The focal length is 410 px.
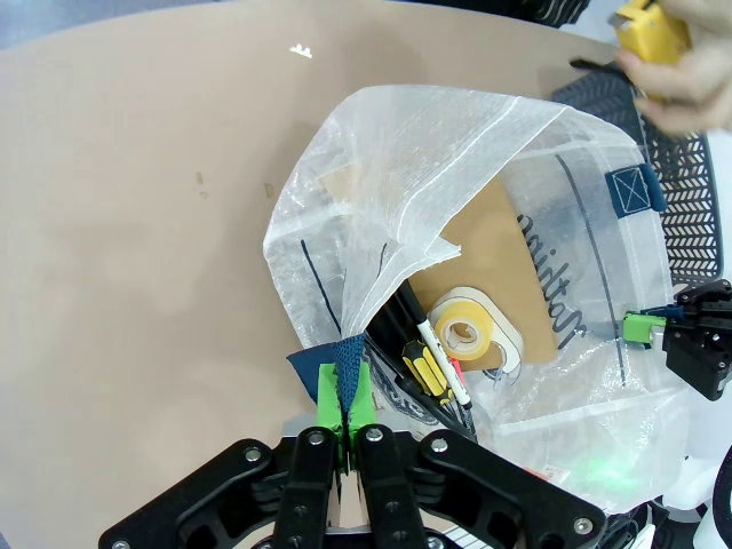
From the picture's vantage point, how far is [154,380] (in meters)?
0.310

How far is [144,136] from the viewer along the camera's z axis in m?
0.295

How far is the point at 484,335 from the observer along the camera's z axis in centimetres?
26.3

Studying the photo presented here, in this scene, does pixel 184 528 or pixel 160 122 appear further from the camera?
pixel 160 122

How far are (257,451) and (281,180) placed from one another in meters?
0.282

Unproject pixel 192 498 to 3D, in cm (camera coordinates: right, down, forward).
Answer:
(-4.4, 4.8, 8.5)

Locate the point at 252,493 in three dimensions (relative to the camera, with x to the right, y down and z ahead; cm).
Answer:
(-3.2, 5.2, 9.8)

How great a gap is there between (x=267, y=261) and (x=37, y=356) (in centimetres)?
22.6

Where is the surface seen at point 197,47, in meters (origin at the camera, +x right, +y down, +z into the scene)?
(-0.160, -0.225, 0.302)

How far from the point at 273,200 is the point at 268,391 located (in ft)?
0.542

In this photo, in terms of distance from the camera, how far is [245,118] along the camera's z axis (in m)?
0.325

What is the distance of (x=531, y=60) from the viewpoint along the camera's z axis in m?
0.432

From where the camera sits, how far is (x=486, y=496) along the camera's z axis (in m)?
0.092

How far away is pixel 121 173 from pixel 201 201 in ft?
0.251

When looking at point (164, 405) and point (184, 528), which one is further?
point (164, 405)

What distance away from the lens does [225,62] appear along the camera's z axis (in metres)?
0.314

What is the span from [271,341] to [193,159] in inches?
6.68

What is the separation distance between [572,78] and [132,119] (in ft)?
1.717

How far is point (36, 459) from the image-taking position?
265 millimetres

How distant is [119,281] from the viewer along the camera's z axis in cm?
29.6
